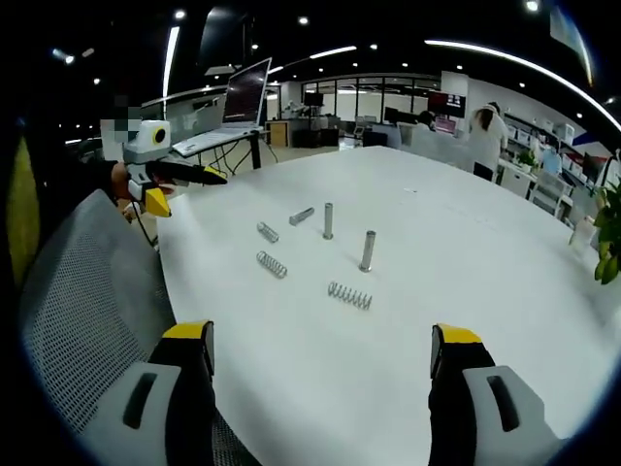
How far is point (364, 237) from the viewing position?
1.108ft

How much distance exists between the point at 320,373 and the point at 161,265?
30.9cm

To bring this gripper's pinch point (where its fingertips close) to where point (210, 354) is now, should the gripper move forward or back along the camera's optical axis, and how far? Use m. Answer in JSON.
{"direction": "back", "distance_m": 0.049}

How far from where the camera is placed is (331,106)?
507.5 cm

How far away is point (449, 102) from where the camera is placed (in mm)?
2082

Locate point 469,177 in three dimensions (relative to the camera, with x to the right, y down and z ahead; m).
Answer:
(0.700, -0.279, 0.736)

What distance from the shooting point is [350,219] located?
0.385 meters

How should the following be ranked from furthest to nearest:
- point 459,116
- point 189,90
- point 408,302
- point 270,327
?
point 189,90, point 459,116, point 408,302, point 270,327

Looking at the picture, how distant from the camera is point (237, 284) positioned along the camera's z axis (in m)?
0.248

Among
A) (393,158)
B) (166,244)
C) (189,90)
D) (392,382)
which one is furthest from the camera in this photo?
(189,90)

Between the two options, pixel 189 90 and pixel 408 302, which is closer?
pixel 408 302

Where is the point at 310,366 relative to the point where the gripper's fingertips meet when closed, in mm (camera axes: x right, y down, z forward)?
(-10, 58, 39)

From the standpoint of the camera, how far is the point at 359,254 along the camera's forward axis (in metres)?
0.299

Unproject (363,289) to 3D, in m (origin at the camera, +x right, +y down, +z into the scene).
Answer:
(0.056, 0.064, 0.243)

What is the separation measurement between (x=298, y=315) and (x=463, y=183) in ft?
2.518

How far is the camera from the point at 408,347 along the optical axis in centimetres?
17.5

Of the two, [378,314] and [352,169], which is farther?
[352,169]

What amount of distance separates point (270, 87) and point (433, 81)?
4710mm

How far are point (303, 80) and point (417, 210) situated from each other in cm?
645.3

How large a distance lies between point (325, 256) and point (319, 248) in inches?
0.87

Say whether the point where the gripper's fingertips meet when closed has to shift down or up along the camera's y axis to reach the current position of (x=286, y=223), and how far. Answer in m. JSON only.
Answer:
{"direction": "up", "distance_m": 0.087}

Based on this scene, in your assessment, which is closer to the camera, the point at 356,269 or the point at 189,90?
the point at 356,269

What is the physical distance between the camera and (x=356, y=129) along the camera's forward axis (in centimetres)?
473.4

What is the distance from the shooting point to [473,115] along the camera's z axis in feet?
4.861

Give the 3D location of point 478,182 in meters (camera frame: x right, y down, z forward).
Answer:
(0.718, -0.247, 0.688)

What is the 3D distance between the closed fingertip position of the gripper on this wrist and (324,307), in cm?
9.9

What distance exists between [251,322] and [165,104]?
6.929 m
